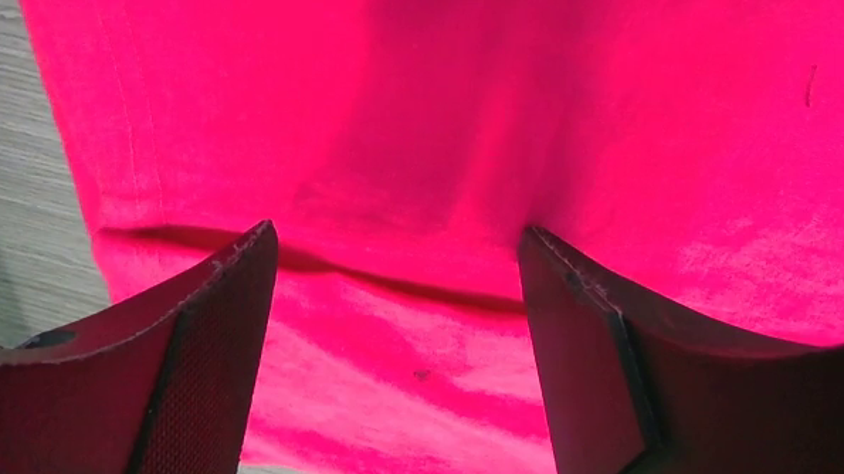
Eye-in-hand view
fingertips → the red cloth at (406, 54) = 4.9 centimetres.
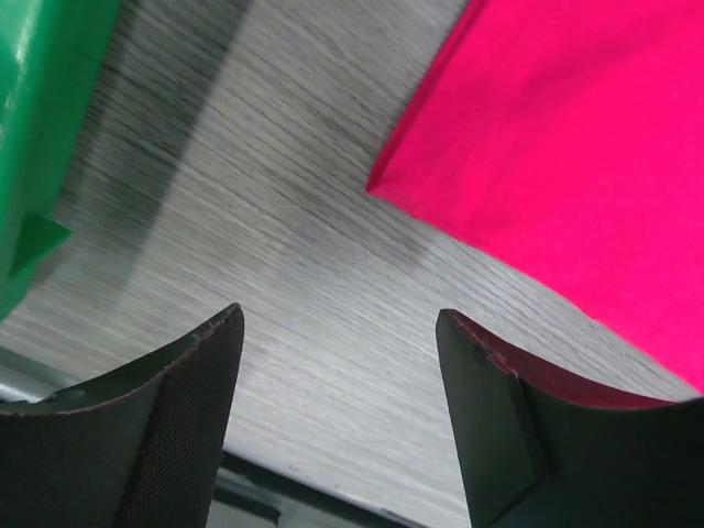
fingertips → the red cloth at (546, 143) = 9.0 centimetres.
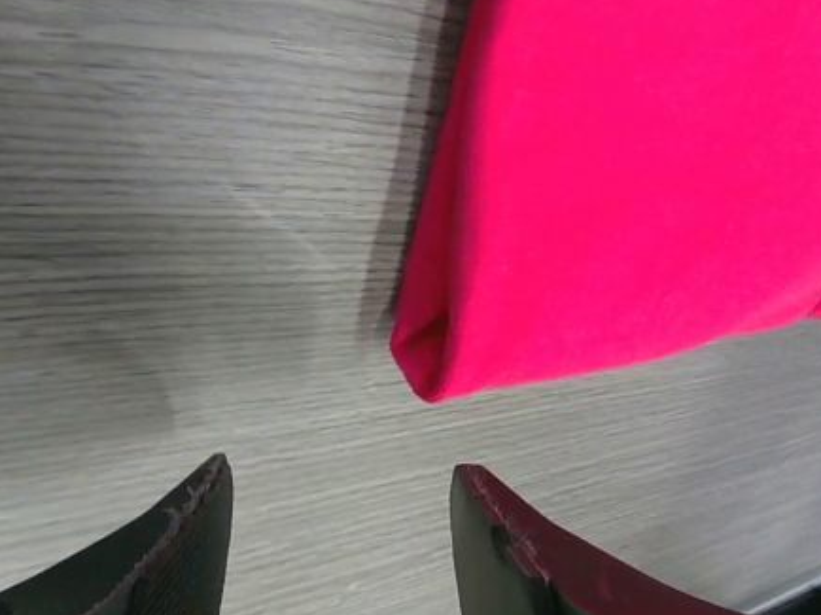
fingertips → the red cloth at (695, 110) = 11.9 centimetres.
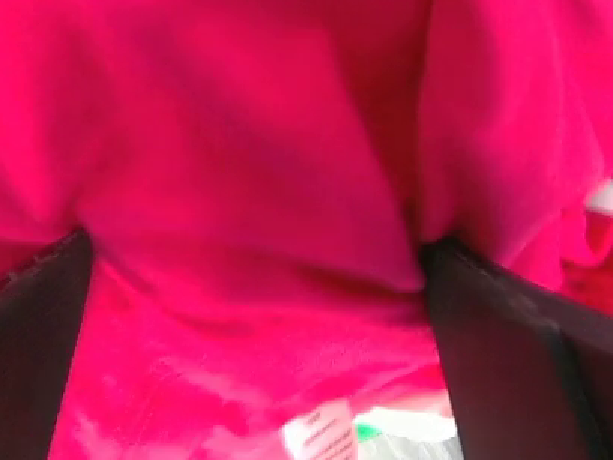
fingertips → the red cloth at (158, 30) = 6.2 centimetres.
